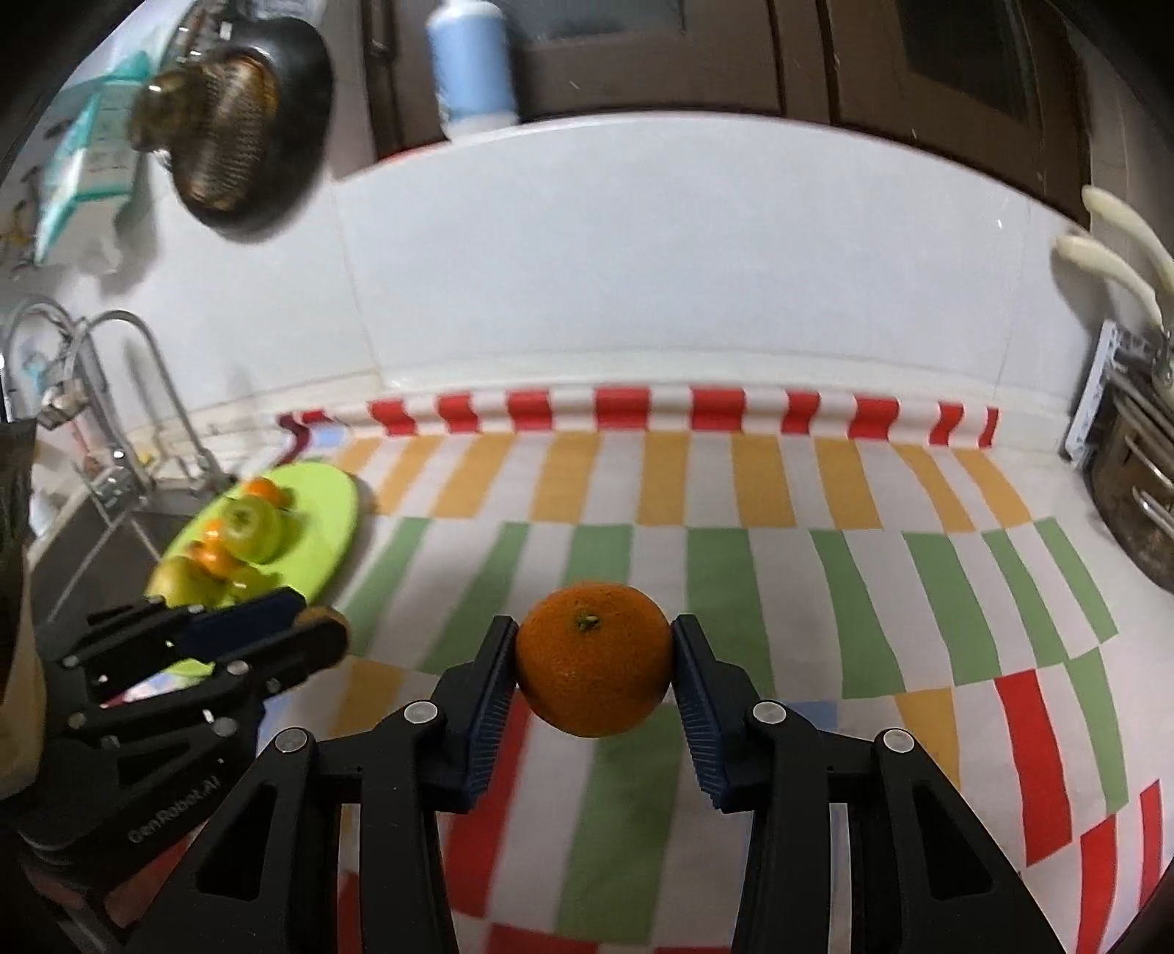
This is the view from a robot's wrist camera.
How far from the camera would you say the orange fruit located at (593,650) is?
0.101 m
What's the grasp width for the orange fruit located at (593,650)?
0.038 m
